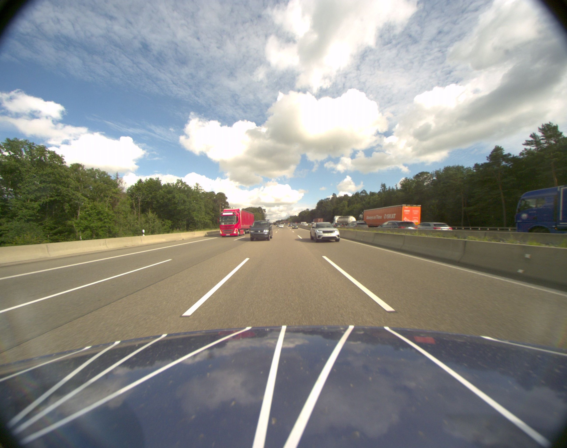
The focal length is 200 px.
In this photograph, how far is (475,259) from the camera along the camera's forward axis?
6.44m

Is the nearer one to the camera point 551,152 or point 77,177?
point 551,152

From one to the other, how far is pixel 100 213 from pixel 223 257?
43.9 metres

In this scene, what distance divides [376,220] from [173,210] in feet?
197

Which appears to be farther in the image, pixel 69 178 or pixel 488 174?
pixel 69 178

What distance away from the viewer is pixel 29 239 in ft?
108

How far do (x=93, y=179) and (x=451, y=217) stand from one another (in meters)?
101

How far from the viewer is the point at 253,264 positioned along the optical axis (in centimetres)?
838

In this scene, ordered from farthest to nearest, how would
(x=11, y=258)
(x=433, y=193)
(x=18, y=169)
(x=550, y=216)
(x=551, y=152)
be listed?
1. (x=433, y=193)
2. (x=18, y=169)
3. (x=551, y=152)
4. (x=550, y=216)
5. (x=11, y=258)

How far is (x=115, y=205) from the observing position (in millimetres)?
64171

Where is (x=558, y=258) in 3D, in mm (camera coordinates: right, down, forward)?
(6208, 726, 4510)

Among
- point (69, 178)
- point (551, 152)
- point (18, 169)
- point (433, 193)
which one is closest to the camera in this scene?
point (551, 152)

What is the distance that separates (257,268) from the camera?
761 cm

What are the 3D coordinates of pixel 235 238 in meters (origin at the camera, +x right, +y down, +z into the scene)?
(-5.98, 1.55, 24.14)

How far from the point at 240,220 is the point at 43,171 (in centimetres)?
4721

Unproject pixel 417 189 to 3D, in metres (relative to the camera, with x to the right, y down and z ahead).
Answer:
(49.24, -13.78, 73.99)

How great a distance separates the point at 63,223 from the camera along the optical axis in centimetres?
5165

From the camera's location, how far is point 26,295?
5278mm

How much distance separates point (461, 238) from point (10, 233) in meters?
66.1

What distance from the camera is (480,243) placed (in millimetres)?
6988

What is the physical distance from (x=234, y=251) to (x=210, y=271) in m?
5.14

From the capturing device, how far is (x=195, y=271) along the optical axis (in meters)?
7.33

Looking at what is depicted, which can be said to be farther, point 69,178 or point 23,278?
point 69,178
